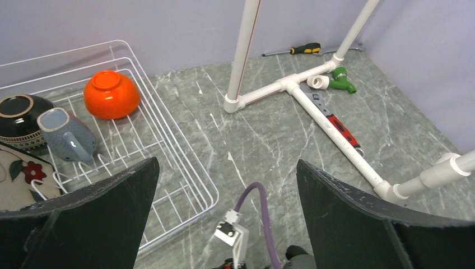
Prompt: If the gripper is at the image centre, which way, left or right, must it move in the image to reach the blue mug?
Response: left

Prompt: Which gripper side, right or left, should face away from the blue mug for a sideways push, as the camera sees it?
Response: right

